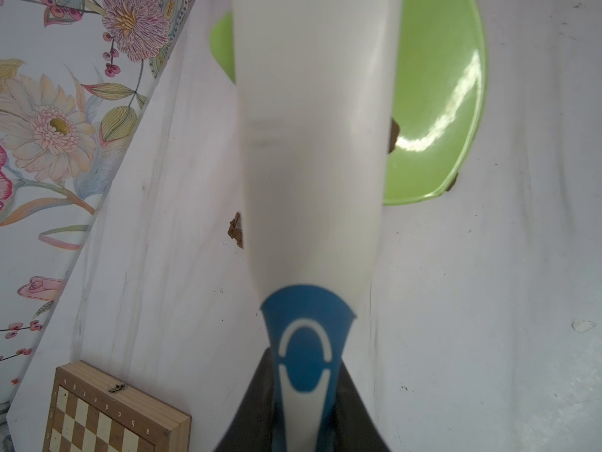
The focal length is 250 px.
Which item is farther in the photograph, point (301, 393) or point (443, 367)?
point (443, 367)

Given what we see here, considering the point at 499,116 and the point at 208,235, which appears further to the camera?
the point at 208,235

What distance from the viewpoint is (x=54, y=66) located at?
13.03 inches

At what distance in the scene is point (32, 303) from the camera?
17.78 inches

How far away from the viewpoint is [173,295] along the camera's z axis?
0.320 m

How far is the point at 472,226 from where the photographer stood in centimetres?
19.1

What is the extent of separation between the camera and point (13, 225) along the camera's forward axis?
38.1cm

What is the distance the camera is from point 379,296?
0.214 meters

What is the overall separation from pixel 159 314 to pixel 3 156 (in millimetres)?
292

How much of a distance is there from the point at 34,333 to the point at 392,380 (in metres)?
0.642

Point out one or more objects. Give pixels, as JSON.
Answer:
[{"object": "white-and-blue brush", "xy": [310, 156]}]

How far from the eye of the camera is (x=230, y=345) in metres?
0.276

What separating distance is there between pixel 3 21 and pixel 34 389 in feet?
1.706

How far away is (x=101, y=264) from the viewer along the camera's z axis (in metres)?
0.393

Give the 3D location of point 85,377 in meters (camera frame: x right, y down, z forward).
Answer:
(-0.288, 0.189, 0.342)

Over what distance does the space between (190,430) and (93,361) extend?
20.5 cm

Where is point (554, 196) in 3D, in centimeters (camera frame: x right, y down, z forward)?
(17.3, -1.9, 17.2)

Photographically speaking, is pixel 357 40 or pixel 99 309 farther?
pixel 99 309
